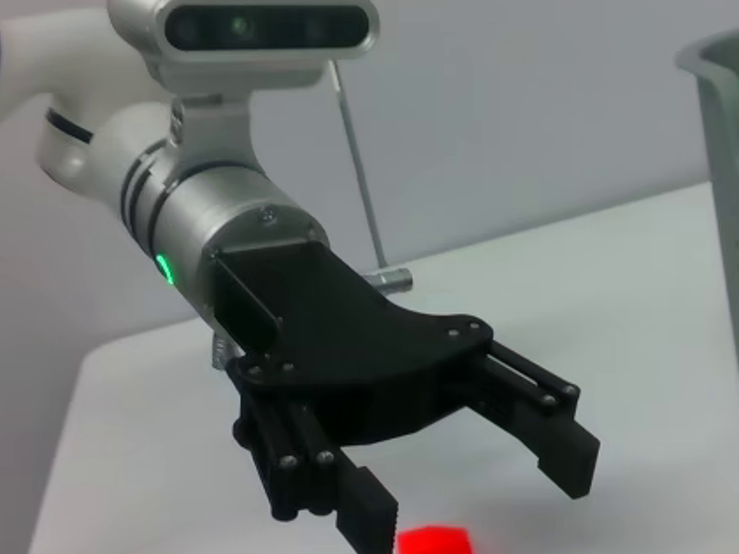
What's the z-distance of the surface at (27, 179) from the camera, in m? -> Approximately 0.796 metres
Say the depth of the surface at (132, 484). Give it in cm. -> Approximately 62.4 centimetres
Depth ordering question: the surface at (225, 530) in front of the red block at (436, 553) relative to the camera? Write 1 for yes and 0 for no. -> 0
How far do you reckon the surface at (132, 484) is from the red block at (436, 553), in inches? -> Approximately 9.0 inches
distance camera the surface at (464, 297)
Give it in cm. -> Approximately 75.5 centimetres
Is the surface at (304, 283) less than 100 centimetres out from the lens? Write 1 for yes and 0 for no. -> 1
